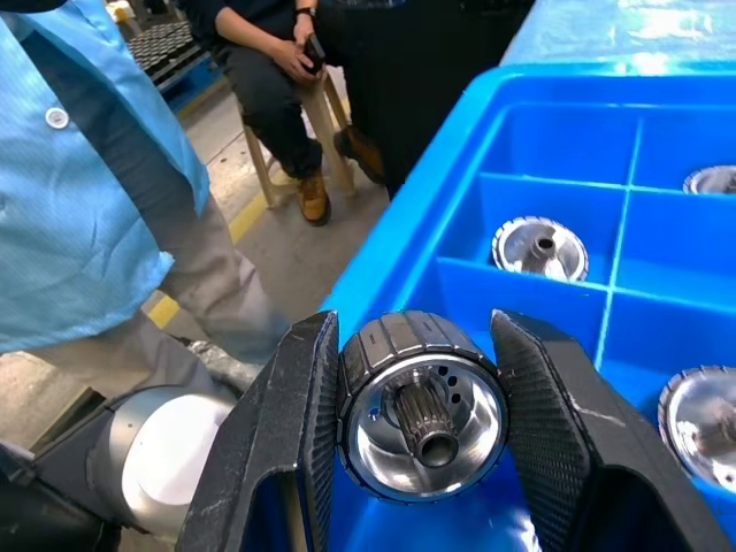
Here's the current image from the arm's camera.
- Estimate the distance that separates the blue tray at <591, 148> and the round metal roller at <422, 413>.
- 169 mm
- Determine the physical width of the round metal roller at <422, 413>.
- 31 mm
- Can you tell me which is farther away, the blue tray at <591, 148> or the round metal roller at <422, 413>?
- the blue tray
